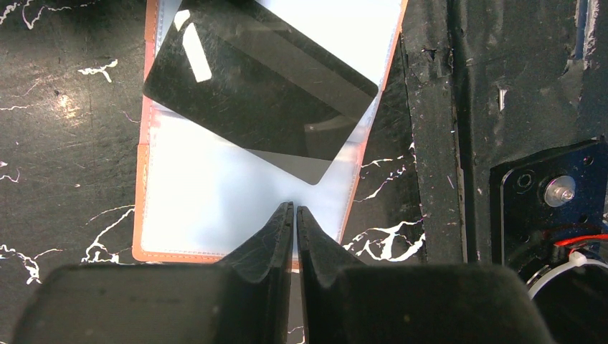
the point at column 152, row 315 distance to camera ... 0.030m
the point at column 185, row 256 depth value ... 0.160m
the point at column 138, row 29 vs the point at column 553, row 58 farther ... the point at column 553, row 58
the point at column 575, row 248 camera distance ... 0.198m
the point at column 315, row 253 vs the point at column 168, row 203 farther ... the point at column 168, row 203
